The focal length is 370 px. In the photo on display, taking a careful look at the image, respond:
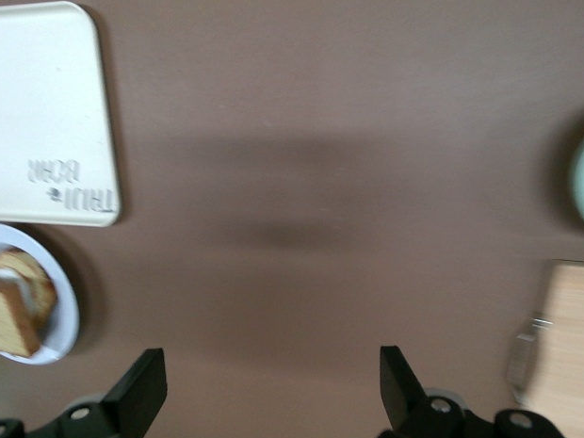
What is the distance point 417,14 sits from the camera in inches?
13.40

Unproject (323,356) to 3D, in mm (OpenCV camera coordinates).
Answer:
(40, 175, 461)

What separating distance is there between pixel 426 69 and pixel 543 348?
31.7 cm

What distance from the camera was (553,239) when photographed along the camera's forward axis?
1.186ft

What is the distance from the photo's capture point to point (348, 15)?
1.166 ft

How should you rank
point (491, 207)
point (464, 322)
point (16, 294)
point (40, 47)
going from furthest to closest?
1. point (16, 294)
2. point (40, 47)
3. point (464, 322)
4. point (491, 207)

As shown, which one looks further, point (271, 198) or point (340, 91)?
point (271, 198)

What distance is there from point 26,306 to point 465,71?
0.629m

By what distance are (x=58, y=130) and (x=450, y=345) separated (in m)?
0.553

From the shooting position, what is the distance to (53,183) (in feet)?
1.630

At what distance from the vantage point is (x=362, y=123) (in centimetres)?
37.8

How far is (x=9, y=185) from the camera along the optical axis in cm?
51.7

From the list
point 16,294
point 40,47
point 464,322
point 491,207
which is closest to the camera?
point 491,207

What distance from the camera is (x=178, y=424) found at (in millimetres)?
557

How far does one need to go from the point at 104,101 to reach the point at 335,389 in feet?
1.521

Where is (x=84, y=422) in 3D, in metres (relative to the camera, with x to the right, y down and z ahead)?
(-0.057, 0.056, 0.100)

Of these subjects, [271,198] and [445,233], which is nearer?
[445,233]

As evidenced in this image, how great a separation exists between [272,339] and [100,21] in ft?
1.431

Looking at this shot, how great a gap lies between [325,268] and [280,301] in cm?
7.5

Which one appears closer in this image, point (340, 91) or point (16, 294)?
point (340, 91)

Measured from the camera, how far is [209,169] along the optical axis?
17.09 inches

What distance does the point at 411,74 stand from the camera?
1.164 ft

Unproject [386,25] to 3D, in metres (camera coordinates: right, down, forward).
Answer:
(0.092, -0.187, 0.349)
